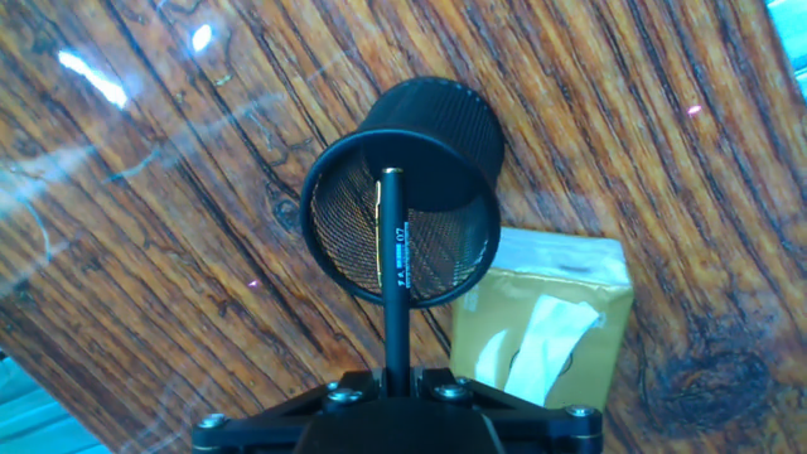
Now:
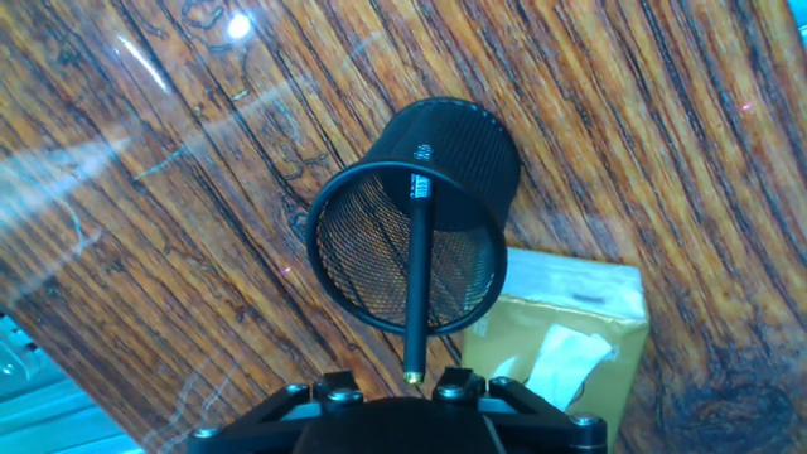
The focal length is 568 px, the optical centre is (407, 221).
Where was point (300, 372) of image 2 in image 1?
[286, 367]
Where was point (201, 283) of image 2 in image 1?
[182, 278]
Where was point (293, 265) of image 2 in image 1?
[277, 255]
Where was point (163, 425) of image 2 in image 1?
[142, 432]
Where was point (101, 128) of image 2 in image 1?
[78, 119]
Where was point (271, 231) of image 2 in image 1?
[255, 220]
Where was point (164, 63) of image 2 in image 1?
[145, 50]
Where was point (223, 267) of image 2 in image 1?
[205, 261]
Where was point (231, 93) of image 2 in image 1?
[214, 79]
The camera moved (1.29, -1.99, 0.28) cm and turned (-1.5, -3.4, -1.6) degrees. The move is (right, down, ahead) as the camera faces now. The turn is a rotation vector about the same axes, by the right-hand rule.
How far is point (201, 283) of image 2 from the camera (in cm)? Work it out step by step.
Same point in image 1: (182, 278)
Lens distortion: small
With the camera's turn undone = (182, 278) rotated by (1.5, 3.4, 1.6) degrees = (219, 256)
Shift in y = 256 - 283 = -27 px
Pixels from centre = 256 - 221 = 35 px
Depth = (focal length * move down - pixels from centre * move ahead) / shift = (568 * (-1.99) - 35 * 0.28) / (-27) = (-1130.32 - 9.8) / (-27) = -1140.12 / (-27) = 42.2 cm
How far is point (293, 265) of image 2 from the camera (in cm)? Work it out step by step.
Same point in image 1: (277, 255)
Lens distortion: small
With the camera's turn undone = (277, 255) rotated by (1.5, 3.4, 1.6) degrees = (311, 237)
Shift in y = 237 - 265 = -28 px
Pixels from centre = 237 - 221 = 16 px
Depth = (focal length * move down - pixels from centre * move ahead) / shift = (568 * (-1.99) - 16 * 0.28) / (-28) = (-1130.32 - 4.48) / (-28) = -1134.8 / (-28) = 40.5 cm
